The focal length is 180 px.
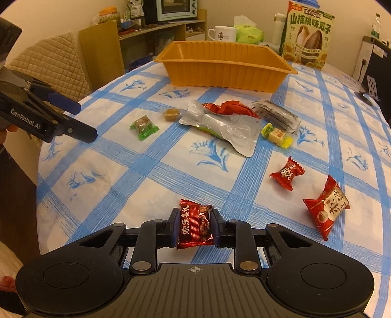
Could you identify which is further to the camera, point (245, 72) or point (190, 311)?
point (245, 72)

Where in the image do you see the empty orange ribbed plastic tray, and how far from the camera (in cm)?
(227,66), 28.7 cm

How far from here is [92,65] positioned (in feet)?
2.836

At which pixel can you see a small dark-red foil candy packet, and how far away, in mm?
(194, 226), 129 mm

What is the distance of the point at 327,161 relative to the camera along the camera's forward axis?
0.703ft

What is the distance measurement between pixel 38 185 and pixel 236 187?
10.73 inches

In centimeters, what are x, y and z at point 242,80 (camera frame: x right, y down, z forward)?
(9.3, -17.1, 31.3)

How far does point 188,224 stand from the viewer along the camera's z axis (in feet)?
0.425

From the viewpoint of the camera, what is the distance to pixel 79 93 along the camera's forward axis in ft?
2.609

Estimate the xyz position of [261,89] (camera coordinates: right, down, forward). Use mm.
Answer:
(136, -162, 329)

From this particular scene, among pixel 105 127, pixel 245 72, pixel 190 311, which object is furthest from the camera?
pixel 245 72

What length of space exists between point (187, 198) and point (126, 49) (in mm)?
1395

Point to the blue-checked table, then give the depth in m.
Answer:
[146, 171], 0.207 m

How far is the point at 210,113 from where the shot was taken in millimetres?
236

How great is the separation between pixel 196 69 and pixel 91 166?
0.244 m

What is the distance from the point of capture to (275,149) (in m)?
0.228

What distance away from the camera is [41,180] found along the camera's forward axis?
0.654 ft

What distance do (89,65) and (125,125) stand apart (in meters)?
1.018

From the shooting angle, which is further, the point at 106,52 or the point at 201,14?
the point at 201,14

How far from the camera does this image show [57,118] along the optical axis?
130 millimetres
